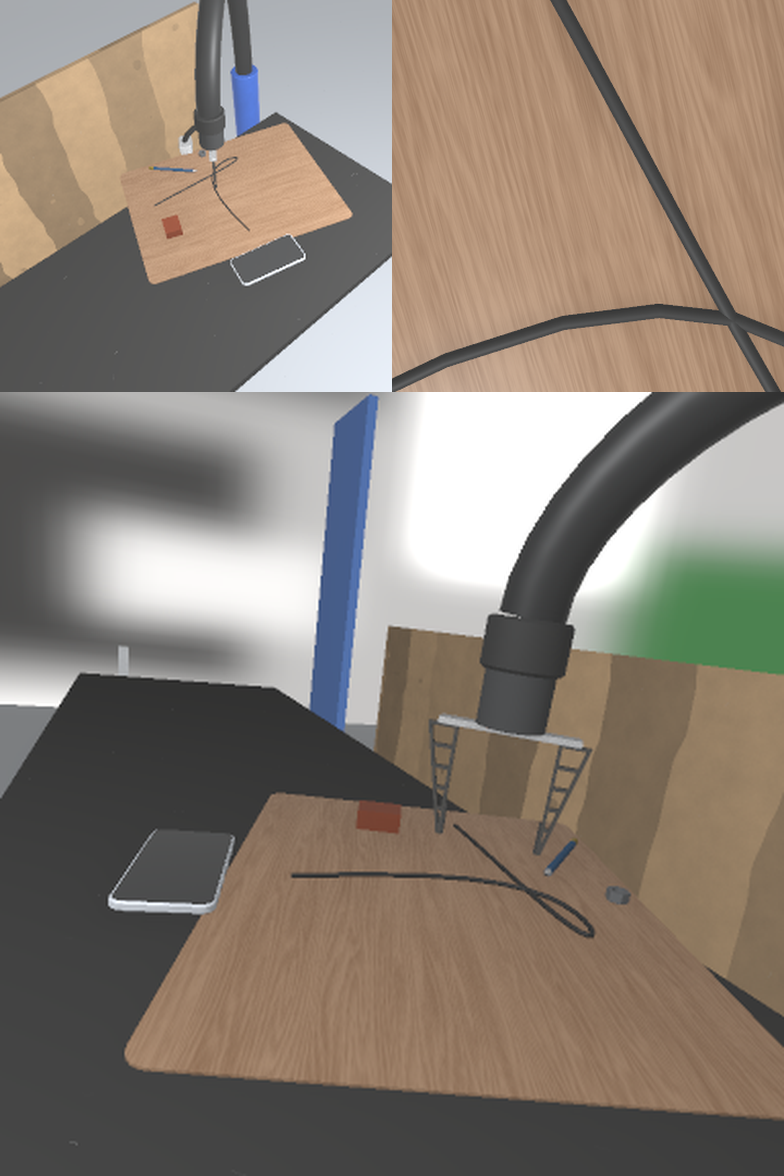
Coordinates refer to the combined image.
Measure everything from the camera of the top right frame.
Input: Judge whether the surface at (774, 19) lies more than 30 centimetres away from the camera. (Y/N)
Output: N
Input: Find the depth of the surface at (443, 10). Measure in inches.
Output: 5.5 inches
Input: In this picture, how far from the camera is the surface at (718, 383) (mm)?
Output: 145 millimetres
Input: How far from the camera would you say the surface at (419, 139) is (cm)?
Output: 14.3 centimetres
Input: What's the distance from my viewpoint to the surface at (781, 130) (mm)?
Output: 137 millimetres
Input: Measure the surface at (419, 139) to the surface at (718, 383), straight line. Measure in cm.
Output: 12.8 centimetres
